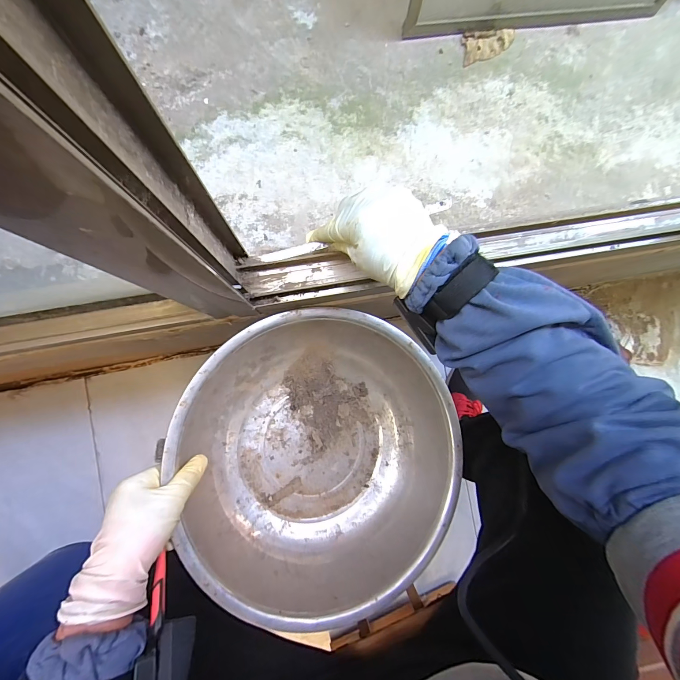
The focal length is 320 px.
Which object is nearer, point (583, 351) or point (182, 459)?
point (583, 351)

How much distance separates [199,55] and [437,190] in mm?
645

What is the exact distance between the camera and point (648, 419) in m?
0.219

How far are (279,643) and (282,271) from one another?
453 millimetres

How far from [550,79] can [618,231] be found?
0.695 meters

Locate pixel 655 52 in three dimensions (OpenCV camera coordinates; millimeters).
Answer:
(847, -771, 869)

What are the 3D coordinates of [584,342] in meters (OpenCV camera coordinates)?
(0.188, 0.002, 0.250)

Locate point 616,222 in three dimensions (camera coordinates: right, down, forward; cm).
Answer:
(35.9, -15.2, 42.1)

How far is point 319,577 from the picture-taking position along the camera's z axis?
39.7 centimetres

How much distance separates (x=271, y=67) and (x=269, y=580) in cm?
101.5

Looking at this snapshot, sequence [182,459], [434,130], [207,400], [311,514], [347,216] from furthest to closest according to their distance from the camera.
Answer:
[434,130] → [311,514] → [207,400] → [182,459] → [347,216]

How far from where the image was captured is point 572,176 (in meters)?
0.826

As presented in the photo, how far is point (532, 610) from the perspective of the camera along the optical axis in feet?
1.172

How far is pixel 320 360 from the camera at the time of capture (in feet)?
1.566

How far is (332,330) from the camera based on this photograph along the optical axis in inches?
17.30

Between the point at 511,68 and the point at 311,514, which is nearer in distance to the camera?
the point at 311,514

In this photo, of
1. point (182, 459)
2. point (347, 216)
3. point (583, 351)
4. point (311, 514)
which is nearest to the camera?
point (583, 351)

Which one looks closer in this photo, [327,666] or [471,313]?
[471,313]

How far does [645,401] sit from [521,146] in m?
0.834

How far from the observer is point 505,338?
0.251m

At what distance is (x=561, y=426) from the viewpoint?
0.257 m

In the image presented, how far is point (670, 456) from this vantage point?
20.6cm

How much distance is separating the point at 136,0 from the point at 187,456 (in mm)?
1026
